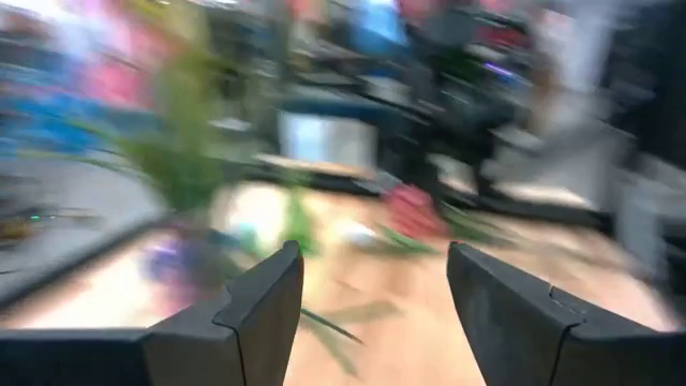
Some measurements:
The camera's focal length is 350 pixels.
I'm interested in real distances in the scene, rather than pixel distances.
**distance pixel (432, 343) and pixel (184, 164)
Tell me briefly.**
approx 31.0 centimeters

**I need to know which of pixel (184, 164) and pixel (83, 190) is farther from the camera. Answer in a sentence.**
It would be pixel (83, 190).

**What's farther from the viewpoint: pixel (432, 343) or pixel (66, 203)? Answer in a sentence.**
My answer is pixel (66, 203).

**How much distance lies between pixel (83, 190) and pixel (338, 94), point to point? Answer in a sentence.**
I get 287.6 centimeters.

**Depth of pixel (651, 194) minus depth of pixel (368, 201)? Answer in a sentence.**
That's about -17.7 centimeters.

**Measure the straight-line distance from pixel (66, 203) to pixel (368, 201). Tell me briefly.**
Best guess: 294.8 centimeters.

